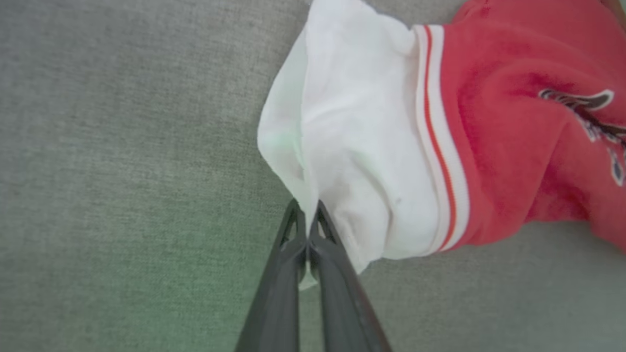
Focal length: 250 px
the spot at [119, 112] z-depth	3.7in
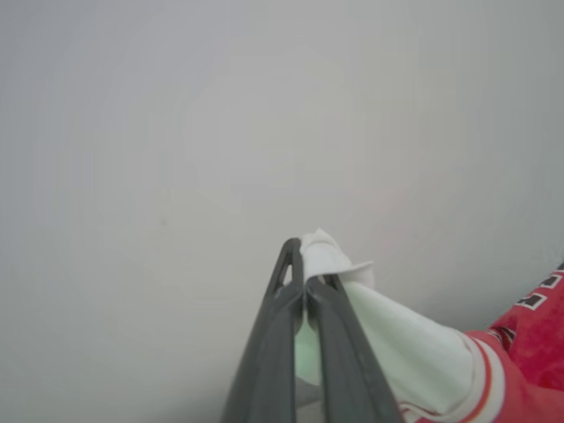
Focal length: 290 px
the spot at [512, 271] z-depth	22.3in
